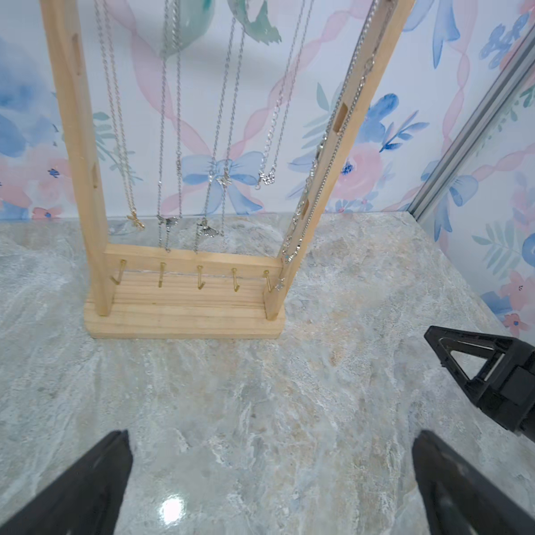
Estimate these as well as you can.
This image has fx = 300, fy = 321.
In the left-right direction, how far is the wooden jewelry stand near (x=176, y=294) from the fingers? Measure in inches. Answer: 5.1 left
What's the along-axis gap between the gripper tips and the wooden jewelry stand? Measure in inches. Answer: 11.2
